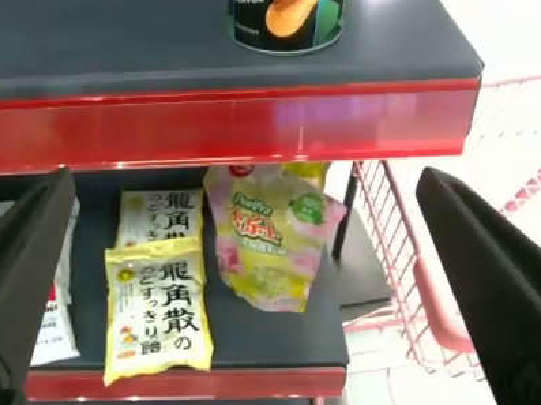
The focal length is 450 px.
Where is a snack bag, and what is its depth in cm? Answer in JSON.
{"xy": [158, 338], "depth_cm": 56.8}
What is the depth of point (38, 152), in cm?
25.1
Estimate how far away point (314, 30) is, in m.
0.233
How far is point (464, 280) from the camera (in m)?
0.105
